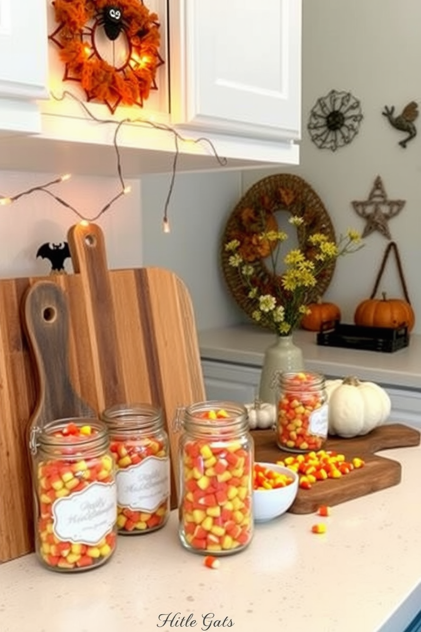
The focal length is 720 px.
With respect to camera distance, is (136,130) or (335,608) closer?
(335,608)

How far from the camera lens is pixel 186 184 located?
2.80m

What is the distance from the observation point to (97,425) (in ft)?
3.20

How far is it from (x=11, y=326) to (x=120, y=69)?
403 mm

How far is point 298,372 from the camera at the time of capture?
1.52 m

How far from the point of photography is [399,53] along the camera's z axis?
8.87 feet

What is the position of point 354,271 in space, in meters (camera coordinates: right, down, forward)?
(0.57, -0.18, 2.87)

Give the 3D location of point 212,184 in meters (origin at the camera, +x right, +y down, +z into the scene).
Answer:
(0.01, -0.53, 2.93)

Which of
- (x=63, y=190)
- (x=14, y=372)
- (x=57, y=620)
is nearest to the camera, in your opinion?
(x=57, y=620)

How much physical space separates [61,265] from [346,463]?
609 millimetres

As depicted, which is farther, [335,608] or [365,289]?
[365,289]

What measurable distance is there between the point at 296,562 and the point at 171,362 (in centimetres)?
42

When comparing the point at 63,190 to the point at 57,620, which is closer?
the point at 57,620

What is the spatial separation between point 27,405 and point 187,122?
475 millimetres

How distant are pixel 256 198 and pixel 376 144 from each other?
19.9 inches

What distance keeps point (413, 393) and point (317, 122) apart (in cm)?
130

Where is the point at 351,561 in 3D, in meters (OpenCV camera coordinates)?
(0.19, 0.32, 0.96)

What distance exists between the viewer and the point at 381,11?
2730mm

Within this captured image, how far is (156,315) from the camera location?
123cm

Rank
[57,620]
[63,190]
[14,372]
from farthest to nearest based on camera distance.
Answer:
[63,190] → [14,372] → [57,620]

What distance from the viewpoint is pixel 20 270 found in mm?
1278

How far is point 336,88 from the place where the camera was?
286 cm

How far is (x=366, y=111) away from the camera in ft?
9.16
